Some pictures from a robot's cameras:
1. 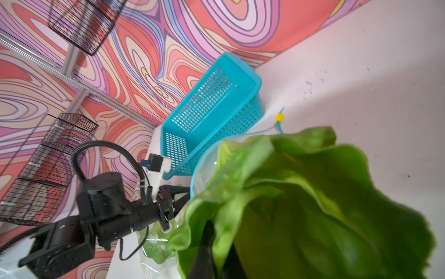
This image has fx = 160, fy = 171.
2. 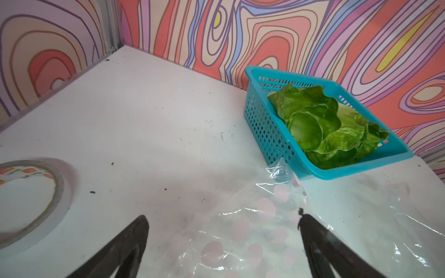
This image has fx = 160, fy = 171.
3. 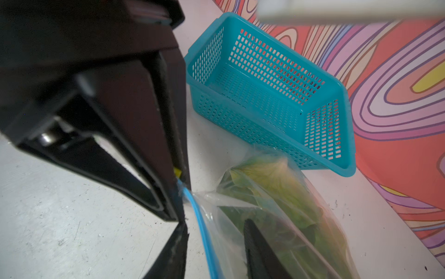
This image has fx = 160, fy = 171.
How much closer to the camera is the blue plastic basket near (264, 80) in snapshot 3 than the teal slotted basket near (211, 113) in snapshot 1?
159 millimetres
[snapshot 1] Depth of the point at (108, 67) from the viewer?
675 millimetres
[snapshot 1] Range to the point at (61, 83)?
693 millimetres
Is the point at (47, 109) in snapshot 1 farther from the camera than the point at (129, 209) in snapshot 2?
yep
